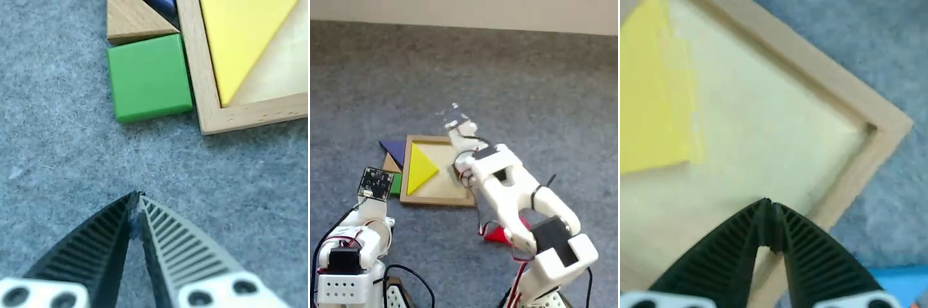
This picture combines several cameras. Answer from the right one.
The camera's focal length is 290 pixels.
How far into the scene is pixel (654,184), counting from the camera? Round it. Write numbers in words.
Twelve centimetres.
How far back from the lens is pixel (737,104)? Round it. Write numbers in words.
Eleven centimetres.
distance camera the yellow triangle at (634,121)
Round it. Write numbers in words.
Eleven centimetres.
